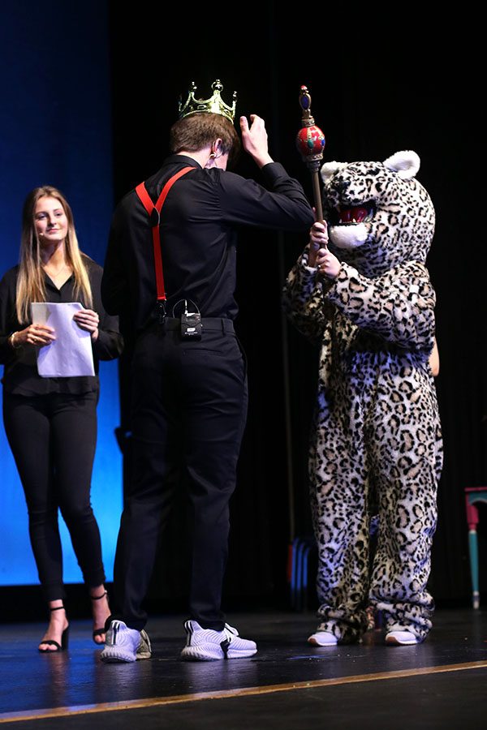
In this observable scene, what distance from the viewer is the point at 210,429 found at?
5.80m

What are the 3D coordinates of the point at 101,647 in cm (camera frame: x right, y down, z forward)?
(-46, 93, 720)

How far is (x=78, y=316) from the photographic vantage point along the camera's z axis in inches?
284

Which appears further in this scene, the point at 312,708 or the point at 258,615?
the point at 258,615

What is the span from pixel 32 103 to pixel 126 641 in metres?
6.44

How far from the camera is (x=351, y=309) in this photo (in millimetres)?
6156

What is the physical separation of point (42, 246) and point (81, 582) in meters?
4.00

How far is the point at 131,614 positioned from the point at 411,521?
3.00ft

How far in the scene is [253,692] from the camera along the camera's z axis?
14.4 feet

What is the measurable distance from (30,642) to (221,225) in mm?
2645

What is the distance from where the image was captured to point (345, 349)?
21.6 ft

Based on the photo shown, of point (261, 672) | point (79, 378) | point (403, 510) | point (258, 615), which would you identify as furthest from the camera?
point (258, 615)

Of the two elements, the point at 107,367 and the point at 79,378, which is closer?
the point at 79,378

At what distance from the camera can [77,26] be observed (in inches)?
475

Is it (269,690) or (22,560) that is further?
(22,560)

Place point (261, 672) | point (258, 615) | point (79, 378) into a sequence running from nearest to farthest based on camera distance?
1. point (261, 672)
2. point (79, 378)
3. point (258, 615)

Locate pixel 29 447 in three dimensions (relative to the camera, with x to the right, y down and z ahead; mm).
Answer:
(-704, 271, 7223)

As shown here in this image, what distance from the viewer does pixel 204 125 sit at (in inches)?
241

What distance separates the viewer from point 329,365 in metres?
6.71

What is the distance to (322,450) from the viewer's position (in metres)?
6.50

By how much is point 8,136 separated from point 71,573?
2349 millimetres

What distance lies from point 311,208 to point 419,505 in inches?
35.7

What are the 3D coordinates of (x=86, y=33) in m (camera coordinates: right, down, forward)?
(-0.87, -1.83, 12.10)
